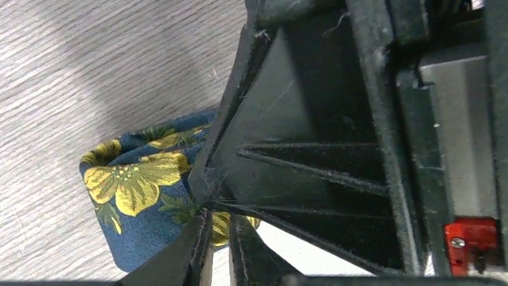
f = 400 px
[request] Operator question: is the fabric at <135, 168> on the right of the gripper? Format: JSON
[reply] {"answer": false}
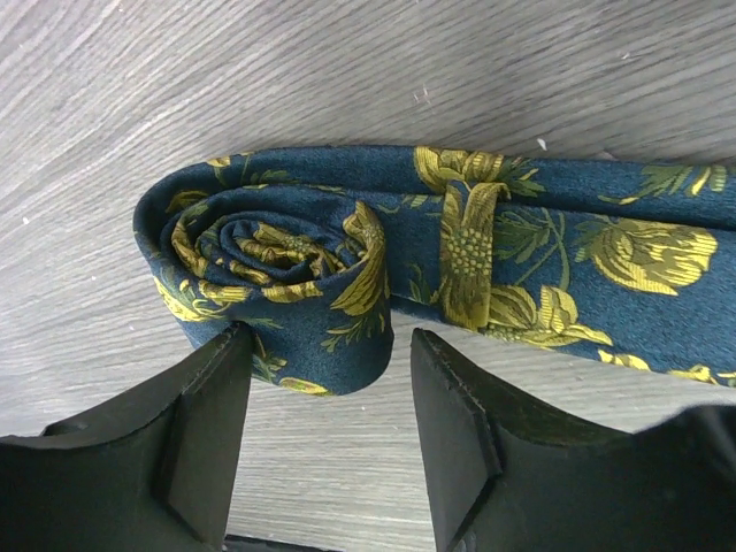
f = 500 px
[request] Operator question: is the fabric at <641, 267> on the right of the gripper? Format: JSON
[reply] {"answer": true}
